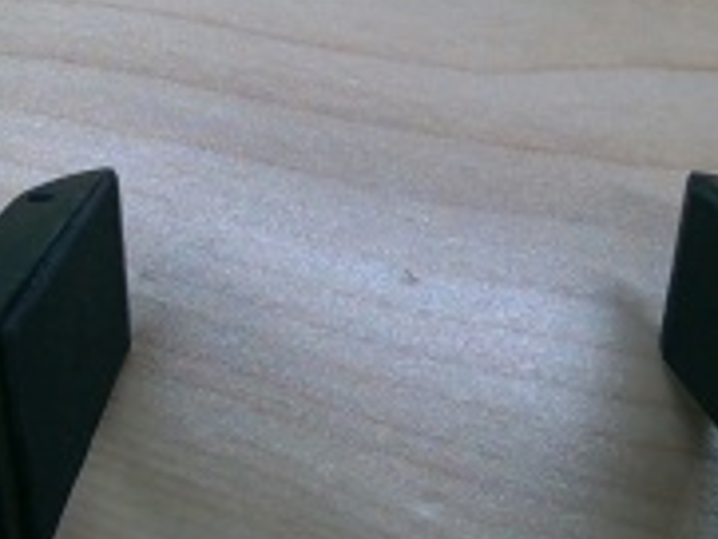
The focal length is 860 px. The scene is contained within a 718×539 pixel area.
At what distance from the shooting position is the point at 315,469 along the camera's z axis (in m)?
0.107

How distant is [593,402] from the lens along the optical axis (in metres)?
0.112

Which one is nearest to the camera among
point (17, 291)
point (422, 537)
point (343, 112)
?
point (17, 291)

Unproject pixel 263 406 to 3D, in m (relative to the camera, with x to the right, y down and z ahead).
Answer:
(-0.012, 0.017, 0.109)

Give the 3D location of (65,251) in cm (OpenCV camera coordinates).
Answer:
(-2.7, -0.2, 7.8)

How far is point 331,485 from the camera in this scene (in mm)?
106

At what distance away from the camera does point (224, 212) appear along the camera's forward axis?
0.389 feet

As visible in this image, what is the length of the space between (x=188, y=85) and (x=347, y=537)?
0.220ft

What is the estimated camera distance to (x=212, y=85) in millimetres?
126

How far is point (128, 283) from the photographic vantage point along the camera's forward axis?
11.5cm

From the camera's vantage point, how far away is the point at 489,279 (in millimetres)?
117

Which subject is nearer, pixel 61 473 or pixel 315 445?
pixel 61 473

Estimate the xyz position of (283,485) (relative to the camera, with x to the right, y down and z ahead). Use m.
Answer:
(-0.009, 0.026, 0.106)

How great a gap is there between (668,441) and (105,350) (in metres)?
0.070

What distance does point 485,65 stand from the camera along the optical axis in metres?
0.130

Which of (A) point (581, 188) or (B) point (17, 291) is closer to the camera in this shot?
(B) point (17, 291)

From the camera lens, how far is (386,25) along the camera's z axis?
0.431 feet

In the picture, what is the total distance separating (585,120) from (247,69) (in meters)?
0.051

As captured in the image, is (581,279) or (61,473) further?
(581,279)

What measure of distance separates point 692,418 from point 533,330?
2.2 centimetres

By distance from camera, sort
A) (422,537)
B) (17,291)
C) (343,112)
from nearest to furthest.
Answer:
(17,291)
(422,537)
(343,112)

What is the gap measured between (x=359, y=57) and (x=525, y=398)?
2.19 inches
